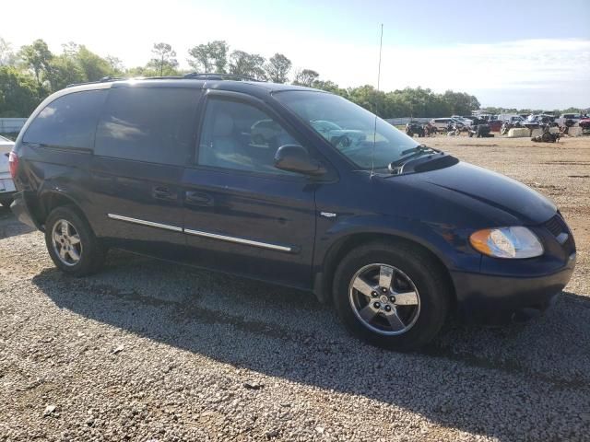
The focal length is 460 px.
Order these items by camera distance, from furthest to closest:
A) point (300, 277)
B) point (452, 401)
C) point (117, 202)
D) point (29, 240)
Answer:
point (29, 240)
point (117, 202)
point (300, 277)
point (452, 401)

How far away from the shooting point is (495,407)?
2588 mm

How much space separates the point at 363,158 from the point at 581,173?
11.0 m

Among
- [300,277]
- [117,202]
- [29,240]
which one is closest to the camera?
[300,277]

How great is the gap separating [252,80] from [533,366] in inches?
127

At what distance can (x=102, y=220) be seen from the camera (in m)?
4.30

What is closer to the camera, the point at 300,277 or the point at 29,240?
the point at 300,277

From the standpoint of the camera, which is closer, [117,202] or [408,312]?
[408,312]

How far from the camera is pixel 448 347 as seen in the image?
323 centimetres

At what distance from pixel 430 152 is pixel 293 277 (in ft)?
5.53

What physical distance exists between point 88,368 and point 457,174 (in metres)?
2.95

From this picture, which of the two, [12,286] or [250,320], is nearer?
[250,320]

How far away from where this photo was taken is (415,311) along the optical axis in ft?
10.0

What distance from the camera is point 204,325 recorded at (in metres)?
3.60

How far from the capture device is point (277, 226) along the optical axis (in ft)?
11.1

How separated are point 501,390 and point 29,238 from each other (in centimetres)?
596

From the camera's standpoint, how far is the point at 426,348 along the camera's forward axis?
10.5 feet

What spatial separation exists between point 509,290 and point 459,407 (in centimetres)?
77

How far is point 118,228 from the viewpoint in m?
4.23

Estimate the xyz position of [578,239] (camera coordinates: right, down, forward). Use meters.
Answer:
(3.52, 0.23, 5.68)

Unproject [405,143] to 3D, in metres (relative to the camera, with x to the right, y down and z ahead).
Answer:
(0.97, -0.69, 4.05)

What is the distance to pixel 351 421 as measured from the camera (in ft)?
8.23

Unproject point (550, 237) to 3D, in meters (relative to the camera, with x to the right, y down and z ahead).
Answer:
(1.67, 0.11, 2.99)
